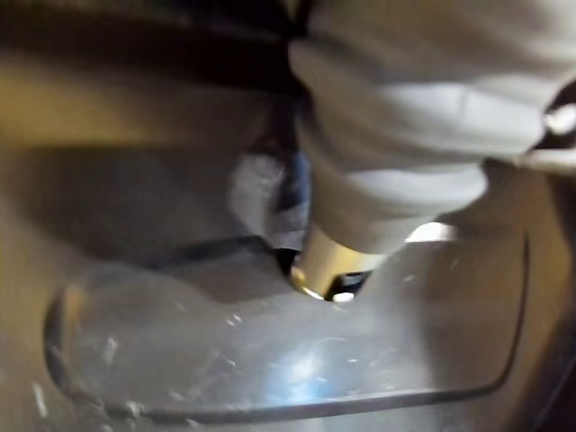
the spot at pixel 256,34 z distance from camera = 12.3 centimeters
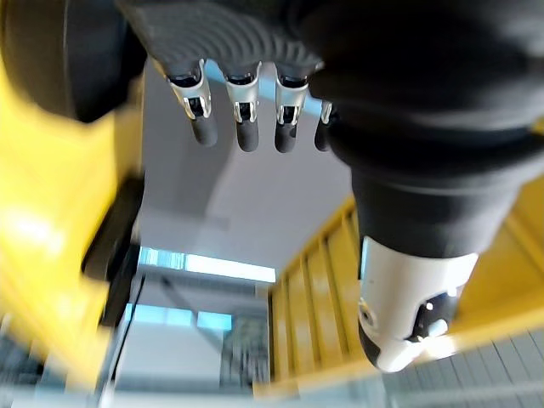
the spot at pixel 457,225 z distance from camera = 9.0 centimeters
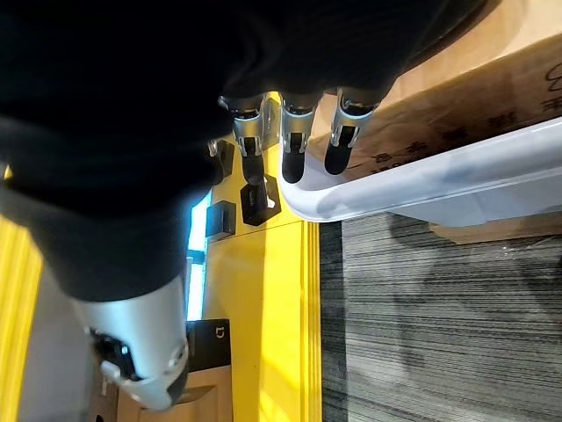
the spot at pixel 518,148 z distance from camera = 13.9 centimeters
